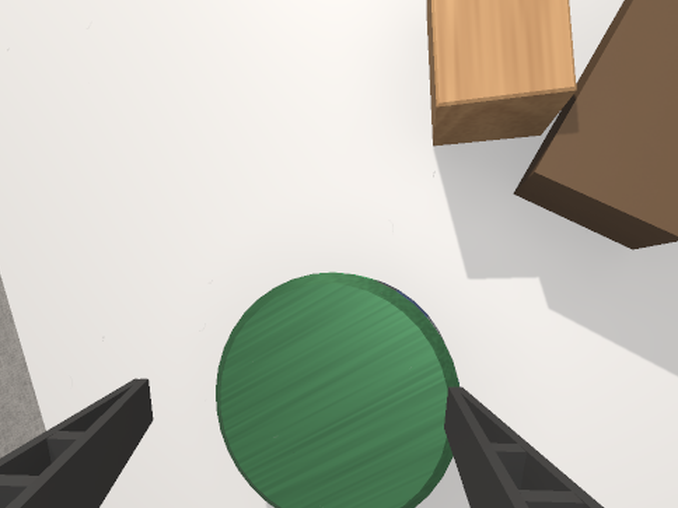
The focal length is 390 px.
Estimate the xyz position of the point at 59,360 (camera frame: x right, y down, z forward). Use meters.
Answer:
(-0.138, 0.053, 0.192)

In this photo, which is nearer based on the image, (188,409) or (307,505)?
(307,505)

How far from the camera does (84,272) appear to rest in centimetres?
19.3

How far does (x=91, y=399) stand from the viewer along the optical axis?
0.611 feet

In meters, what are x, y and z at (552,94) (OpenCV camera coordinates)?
(0.066, -0.049, 0.122)

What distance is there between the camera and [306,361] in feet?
0.431

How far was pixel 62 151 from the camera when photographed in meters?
0.203

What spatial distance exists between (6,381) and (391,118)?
1.644 m

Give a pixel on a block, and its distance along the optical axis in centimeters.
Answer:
(497, 62), 12.5 centimeters

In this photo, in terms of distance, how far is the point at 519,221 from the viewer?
155 mm

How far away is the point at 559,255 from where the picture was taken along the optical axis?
5.95 inches

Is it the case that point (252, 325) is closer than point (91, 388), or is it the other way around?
point (252, 325)

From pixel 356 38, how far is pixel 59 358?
208 millimetres

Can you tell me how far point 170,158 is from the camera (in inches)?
7.45

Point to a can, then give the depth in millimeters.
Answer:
[336, 400], 128 millimeters

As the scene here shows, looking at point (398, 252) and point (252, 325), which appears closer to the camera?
point (252, 325)

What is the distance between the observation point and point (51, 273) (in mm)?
197

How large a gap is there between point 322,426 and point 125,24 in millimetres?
216

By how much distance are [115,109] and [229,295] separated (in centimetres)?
11.4
